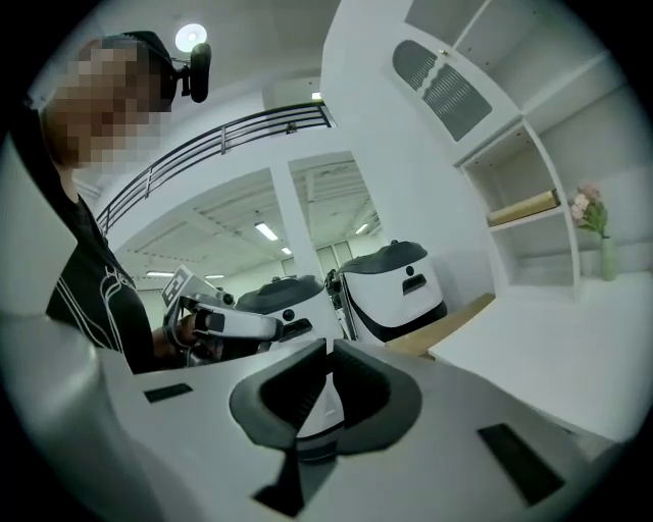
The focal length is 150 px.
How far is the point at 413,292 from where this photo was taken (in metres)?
0.764

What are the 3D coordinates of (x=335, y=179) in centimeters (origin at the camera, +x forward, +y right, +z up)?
(255.1, 13.1, 147.1)

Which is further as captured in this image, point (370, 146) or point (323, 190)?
point (323, 190)

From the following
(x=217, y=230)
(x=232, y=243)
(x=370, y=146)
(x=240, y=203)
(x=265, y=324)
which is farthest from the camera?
(x=232, y=243)

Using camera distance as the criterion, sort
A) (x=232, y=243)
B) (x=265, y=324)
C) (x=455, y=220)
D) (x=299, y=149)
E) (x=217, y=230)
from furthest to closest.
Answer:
(x=232, y=243)
(x=217, y=230)
(x=299, y=149)
(x=455, y=220)
(x=265, y=324)

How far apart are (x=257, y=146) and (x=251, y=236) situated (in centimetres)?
245.9

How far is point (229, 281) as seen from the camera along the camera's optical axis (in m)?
5.017

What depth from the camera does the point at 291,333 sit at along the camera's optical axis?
666 mm

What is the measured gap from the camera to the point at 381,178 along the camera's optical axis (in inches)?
52.94

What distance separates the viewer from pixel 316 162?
170.5 cm

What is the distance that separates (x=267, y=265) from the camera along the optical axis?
5.257 m

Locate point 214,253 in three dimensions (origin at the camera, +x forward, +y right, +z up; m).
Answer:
(3.640, -3.089, 0.238)

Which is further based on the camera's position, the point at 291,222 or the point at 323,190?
the point at 323,190

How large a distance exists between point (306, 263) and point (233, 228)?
2473 mm

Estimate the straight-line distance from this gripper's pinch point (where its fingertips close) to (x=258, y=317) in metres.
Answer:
0.081

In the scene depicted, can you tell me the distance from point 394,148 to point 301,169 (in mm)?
1170

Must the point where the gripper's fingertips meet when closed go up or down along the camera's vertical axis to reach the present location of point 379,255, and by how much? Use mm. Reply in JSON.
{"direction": "up", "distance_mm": 89}

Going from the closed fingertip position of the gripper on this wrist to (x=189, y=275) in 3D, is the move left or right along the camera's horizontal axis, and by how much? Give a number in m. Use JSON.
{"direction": "left", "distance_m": 0.189}

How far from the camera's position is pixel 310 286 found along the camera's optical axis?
0.765 meters

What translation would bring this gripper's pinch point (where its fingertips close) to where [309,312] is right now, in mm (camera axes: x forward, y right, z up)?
(599, -79, -187)

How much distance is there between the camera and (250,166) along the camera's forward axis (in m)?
1.501

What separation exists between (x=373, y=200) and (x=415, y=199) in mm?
668

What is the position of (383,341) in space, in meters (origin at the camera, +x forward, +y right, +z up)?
(0.755, 0.300, -0.430)

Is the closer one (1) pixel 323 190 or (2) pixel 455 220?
(2) pixel 455 220

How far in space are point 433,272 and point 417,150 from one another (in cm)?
80.8

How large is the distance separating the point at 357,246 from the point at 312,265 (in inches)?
160.82

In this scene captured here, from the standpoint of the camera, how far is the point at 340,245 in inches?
209.72
